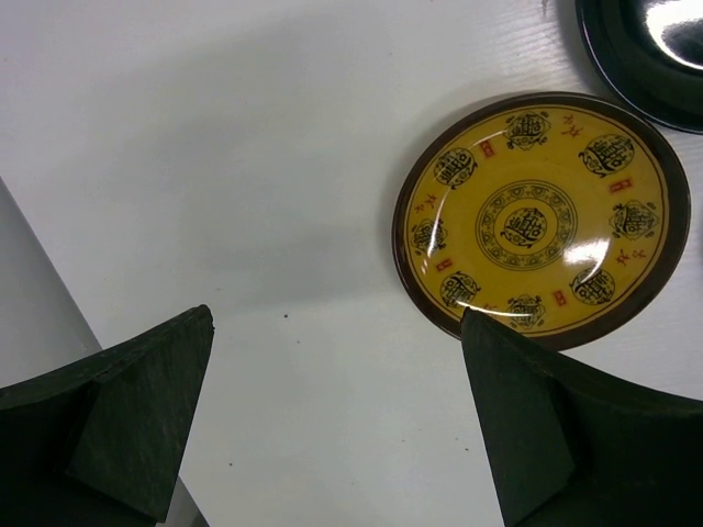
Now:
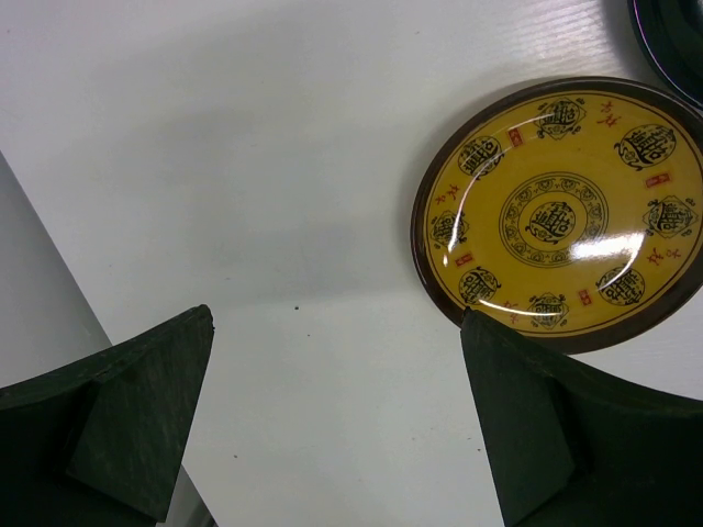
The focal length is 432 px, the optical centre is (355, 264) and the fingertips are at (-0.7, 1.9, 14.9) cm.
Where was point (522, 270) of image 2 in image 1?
[499, 273]
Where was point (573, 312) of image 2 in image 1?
[550, 312]
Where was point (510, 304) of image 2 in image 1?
[489, 306]
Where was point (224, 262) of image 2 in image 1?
[215, 271]
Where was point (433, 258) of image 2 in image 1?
[414, 264]
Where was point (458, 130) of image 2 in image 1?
[433, 142]
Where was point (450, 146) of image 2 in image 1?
[426, 158]
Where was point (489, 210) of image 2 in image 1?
[465, 217]
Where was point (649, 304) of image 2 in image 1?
[620, 303]
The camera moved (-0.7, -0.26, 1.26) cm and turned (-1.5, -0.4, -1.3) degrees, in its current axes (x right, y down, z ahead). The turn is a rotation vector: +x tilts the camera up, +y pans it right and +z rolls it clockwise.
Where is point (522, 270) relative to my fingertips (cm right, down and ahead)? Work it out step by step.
In image 1: (499, 273)
Lens distortion: small
With the camera's turn undone = (499, 273) rotated by (1.5, 0.4, 1.3) degrees = (502, 265)
Parallax in x = 502 - 522 = -20 px
Pixels from centre = 502 - 355 = 147 px
Depth = (focal length · move right - pixels from centre · move ahead) / parallax = (432 · (-0.7) - 147 · 1.26) / (-20) = (-302.4 - 185.22) / (-20) = -487.62 / (-20) = 24.4 cm
Right of the camera = (x - centre x) · depth / focal length = (522 - 355) · 24.4 / 432 = 9.4 cm
Down from the camera = (y - centre y) · depth / focal length = (270 - 264) · 24.4 / 432 = 0.3 cm
Offset = (right, down, depth) - fingertips = (9.4, 0.3, 24.4) - (-0.7, 1.9, 14.9) = (10.1, -1.6, 9.5) cm
Would the fingertips close on that exact spot? no
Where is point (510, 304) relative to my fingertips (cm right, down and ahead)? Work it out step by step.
In image 1: (489, 306)
Lens distortion: small
With the camera's turn undone = (489, 306) rotated by (1.5, 0.4, 1.3) degrees = (491, 298)
Parallax in x = 491 - 510 = -19 px
Pixels from centre = 491 - 355 = 136 px
Depth = (focal length · move right - pixels from centre · move ahead) / parallax = (432 · (-0.7) - 136 · 1.26) / (-19) = (-302.4 - 171.36) / (-19) = -473.76 / (-19) = 24.9 cm
Right of the camera = (x - centre x) · depth / focal length = (510 - 355) · 24.9 / 432 = 8.9 cm
Down from the camera = (y - centre y) · depth / focal length = (304 - 264) · 24.9 / 432 = 2.3 cm
Offset = (right, down, depth) - fingertips = (8.9, 2.3, 24.9) - (-0.7, 1.9, 14.9) = (9.6, 0.4, 10.0) cm
Would the fingertips close on that exact spot? no
